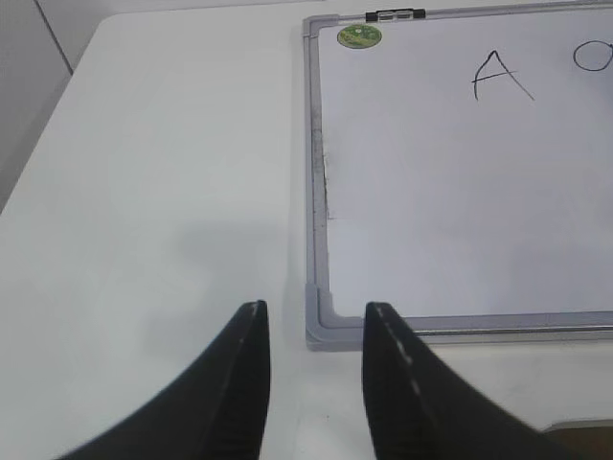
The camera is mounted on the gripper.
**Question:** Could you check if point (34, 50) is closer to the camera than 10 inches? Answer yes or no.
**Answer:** No

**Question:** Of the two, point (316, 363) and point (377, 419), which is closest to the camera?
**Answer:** point (377, 419)

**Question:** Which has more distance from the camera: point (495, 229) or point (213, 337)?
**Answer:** point (495, 229)

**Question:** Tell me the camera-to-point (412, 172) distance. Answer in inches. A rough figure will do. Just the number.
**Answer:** 17

